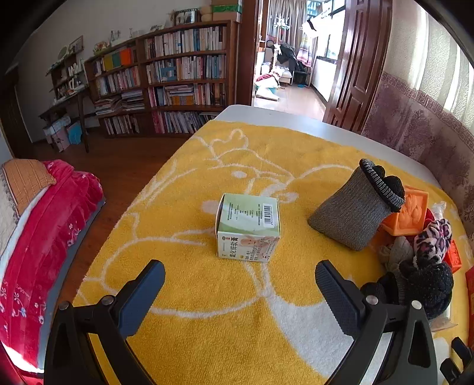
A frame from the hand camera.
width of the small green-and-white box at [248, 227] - 5.3 centimeters
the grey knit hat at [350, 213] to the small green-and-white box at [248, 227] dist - 10.8 centimeters
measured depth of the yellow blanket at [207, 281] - 15.4 centimeters
